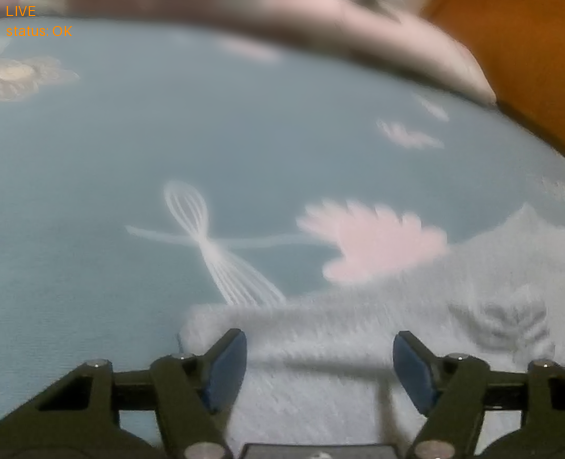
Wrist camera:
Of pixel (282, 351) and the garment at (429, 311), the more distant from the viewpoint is the garment at (429, 311).
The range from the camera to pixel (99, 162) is 26.7cm.
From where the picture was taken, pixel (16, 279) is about 16.4cm away.
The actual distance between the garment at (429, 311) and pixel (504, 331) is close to 5.3cm.
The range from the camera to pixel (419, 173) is 42.0cm.
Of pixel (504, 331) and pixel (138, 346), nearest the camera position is pixel (138, 346).
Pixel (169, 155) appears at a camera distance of 30.0cm.
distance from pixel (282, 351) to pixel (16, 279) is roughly 14.0cm
